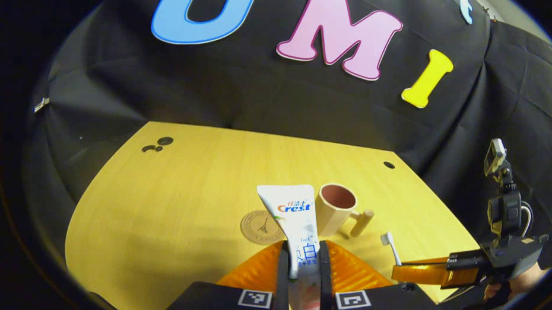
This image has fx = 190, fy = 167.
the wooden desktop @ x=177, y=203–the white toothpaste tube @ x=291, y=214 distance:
34.0 cm.
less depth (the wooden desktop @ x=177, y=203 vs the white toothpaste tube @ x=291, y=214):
The white toothpaste tube.
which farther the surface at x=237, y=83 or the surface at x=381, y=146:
The surface at x=381, y=146.
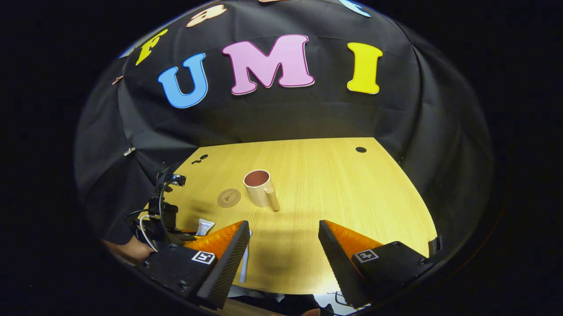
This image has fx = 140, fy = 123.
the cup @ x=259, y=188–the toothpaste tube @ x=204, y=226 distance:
22.4 cm.
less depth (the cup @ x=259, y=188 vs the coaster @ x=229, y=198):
The cup.
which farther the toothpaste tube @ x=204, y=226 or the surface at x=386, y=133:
The surface at x=386, y=133.
